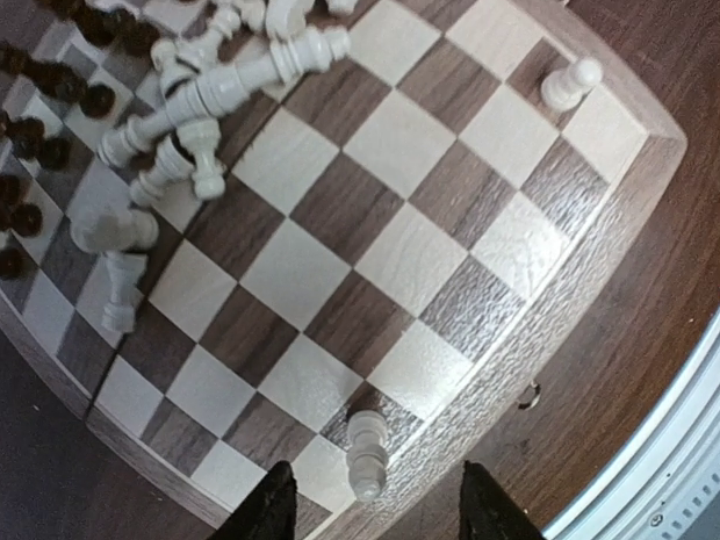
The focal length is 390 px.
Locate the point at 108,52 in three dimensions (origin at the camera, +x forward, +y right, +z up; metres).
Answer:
(0.133, -0.114, 0.098)

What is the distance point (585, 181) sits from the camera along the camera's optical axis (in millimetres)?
134

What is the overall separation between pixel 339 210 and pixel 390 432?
0.088m

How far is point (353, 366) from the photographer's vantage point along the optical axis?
143mm

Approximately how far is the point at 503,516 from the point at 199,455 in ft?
0.443

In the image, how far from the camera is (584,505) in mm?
174

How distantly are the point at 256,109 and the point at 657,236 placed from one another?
19.6 cm

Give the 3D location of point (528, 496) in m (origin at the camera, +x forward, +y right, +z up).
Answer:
(0.174, 0.091, -0.123)

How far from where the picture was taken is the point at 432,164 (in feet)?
0.443

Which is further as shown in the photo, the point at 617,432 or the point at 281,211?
the point at 617,432

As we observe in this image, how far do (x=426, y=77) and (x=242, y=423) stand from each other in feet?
0.501

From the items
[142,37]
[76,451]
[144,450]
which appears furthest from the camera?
[76,451]

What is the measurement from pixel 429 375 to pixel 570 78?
121 mm

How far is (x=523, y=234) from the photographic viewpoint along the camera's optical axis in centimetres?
13.7

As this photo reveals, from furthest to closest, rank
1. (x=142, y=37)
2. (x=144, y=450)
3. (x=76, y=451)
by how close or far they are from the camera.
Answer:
(x=76, y=451), (x=144, y=450), (x=142, y=37)

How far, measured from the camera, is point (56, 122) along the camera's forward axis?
137mm

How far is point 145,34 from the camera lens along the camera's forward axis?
0.124 m

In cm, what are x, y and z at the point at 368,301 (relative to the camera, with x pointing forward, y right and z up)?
(14.1, 0.3, -1.1)

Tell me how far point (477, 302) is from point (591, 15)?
16.3 cm

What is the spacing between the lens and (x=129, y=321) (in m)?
0.133

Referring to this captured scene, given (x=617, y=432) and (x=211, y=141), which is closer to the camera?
(x=211, y=141)

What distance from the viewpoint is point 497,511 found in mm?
65

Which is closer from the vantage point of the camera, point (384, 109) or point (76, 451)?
point (384, 109)
